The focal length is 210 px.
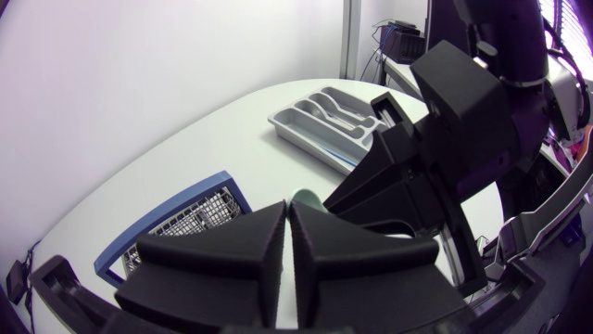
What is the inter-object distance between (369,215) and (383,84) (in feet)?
4.880

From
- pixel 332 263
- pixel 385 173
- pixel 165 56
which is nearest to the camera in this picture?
pixel 332 263

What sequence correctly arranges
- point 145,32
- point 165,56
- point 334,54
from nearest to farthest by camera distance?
point 145,32
point 165,56
point 334,54

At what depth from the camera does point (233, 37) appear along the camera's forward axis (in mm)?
648

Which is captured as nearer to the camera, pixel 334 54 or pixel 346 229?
pixel 346 229

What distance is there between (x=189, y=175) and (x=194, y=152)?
8.9 centimetres

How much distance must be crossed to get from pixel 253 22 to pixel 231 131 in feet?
1.387

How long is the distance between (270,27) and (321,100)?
1.258 ft

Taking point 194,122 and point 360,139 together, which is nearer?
point 360,139

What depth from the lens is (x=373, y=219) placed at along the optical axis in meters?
0.108

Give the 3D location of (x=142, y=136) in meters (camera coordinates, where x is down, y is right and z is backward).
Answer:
(-0.047, -0.473, -0.564)

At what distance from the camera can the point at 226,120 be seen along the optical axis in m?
0.679

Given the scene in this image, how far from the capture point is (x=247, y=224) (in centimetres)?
6.5

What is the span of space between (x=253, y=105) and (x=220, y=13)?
35.3cm

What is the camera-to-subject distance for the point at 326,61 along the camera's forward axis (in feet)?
3.653

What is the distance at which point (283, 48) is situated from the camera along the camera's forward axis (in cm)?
84.7

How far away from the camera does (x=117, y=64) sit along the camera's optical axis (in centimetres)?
40.0

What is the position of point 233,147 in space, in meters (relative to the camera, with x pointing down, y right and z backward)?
(-0.009, -0.150, -0.572)

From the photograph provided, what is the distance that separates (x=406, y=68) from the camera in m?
1.018

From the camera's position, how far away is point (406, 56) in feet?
3.372

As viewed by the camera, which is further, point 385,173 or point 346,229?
point 385,173

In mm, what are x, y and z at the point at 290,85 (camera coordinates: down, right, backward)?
(-270, 11, -840)

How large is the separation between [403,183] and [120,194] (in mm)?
654
